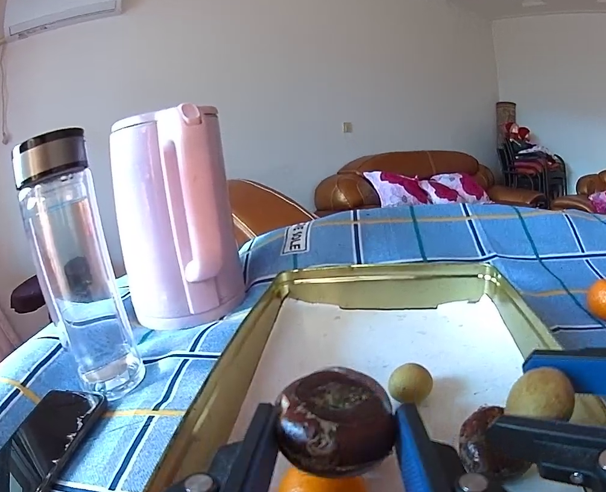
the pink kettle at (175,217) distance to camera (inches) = 13.1
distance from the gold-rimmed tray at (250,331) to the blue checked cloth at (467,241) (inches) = 12.3
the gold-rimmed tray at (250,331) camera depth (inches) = 10.0
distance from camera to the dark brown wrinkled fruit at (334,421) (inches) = 3.8
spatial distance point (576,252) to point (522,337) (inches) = 10.9
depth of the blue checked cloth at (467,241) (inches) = 17.1
